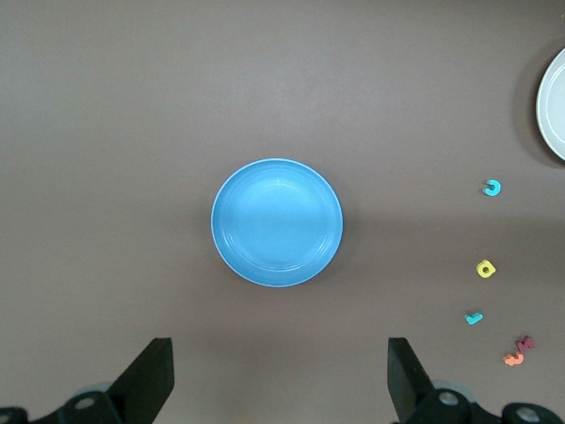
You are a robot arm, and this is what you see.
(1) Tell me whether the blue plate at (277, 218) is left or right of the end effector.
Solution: Left
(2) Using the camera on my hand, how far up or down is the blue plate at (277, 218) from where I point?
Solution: Up by 0.4 inches
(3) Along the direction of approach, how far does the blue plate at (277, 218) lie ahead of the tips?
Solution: 16.0 inches
